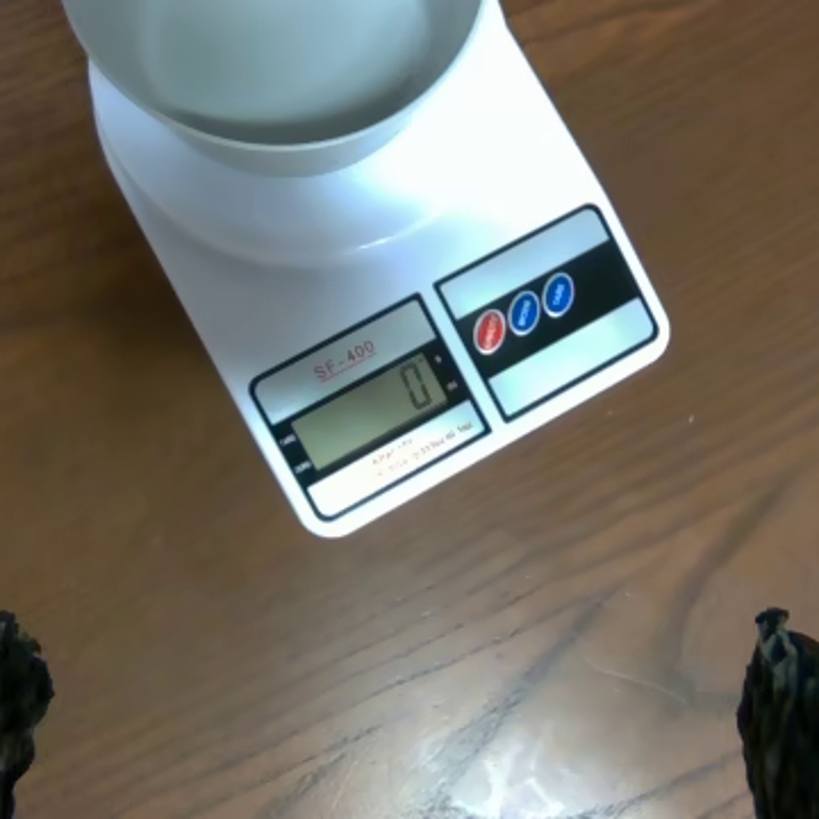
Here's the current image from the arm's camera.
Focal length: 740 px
Does the extended centerline of the gripper come within 0.7 in of the display at (401, 394)?
=> no
Give the straight-line distance between the scale at (417, 294) and the tool tip. Answer in inches.
=> 7.1 in
Please estimate how far the display at (401, 394) lies ahead of the gripper tips along its pointing axis. Answer in inches.
=> 6.4 in
